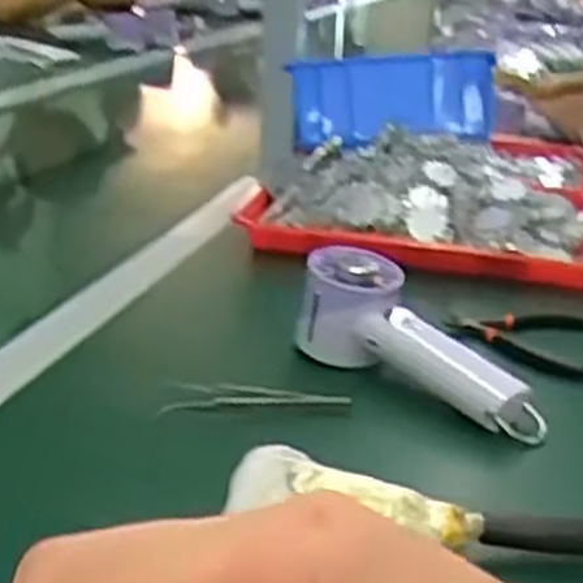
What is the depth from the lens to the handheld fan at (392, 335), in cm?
65.0
